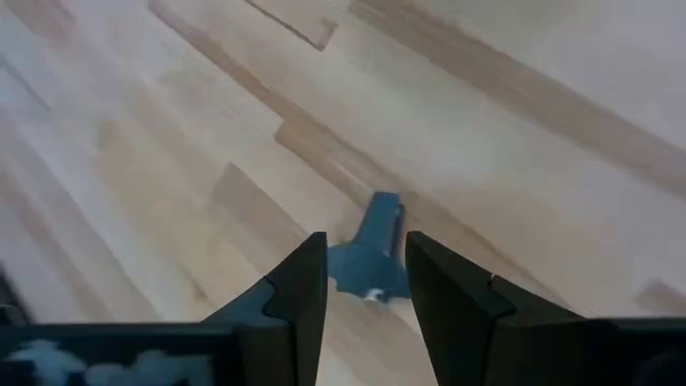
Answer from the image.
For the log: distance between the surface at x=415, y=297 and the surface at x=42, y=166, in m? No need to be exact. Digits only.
0.38

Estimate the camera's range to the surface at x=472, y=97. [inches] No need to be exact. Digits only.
6

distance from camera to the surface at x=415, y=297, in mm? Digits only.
97

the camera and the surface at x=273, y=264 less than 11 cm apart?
no

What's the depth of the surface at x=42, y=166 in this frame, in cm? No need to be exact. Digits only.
32

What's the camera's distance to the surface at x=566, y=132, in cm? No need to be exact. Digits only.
14

